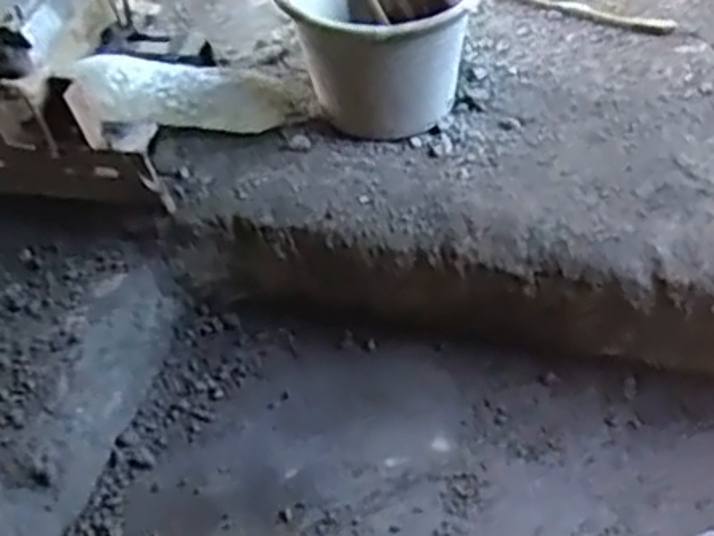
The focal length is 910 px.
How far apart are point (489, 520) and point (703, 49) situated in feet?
2.433

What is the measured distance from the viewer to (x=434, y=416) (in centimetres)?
116.7

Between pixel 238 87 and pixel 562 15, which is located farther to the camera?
pixel 562 15

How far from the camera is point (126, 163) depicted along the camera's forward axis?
1.142m

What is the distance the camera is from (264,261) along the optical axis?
117.3cm

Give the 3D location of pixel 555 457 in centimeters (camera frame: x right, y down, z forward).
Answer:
(24.8, 23.4, 110.5)

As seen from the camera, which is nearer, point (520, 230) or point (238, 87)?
point (520, 230)

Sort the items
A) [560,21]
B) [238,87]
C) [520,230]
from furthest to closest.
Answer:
[560,21] > [238,87] > [520,230]

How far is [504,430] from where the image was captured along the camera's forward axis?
113.9 centimetres

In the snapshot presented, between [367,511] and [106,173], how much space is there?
0.511m

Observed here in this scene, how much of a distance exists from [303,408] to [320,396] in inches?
1.06

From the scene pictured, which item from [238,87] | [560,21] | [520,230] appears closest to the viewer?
[520,230]

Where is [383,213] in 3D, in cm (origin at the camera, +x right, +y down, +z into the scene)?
(3.8, -6.9, 113.7)

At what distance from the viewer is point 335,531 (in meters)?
1.101

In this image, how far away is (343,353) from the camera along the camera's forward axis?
1247mm

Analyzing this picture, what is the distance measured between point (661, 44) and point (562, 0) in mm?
183

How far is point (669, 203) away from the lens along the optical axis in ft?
3.487

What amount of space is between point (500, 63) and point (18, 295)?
711mm

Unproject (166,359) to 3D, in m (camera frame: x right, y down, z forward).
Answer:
(-0.243, 0.119, 1.251)

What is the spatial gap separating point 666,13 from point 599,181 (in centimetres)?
41.0

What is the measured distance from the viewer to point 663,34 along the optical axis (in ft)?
4.286

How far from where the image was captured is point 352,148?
1.201 meters

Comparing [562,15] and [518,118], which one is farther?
[562,15]
